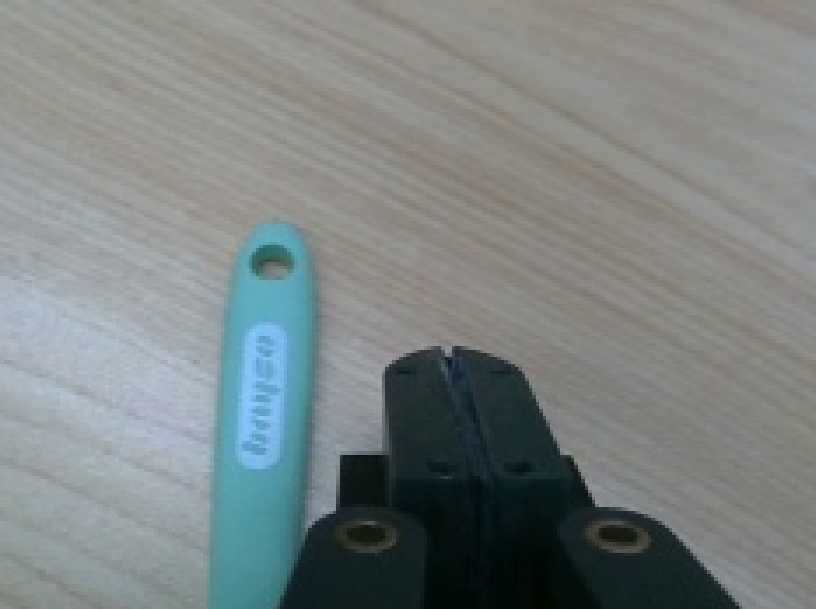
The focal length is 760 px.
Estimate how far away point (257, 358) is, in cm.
12.6
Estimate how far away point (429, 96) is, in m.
0.155
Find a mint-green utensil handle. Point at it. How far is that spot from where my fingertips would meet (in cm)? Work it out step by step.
Where the fingertips would meet: at (444, 407), depth ≈ 11.2 cm
Mint-green utensil handle: at (264, 421), depth ≈ 12.3 cm
Ahead = object depth - fingertip depth = 12.3 - 11.2 = 1.1 cm
Right of the fingertips ≈ -2.8 cm
Down from the fingertips ≈ 0.3 cm
Distance = √(ahead² + right² + down²) = √(1.1² + (-2.8)² + 0.3²) = 3.0 cm
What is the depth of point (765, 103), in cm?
16.0
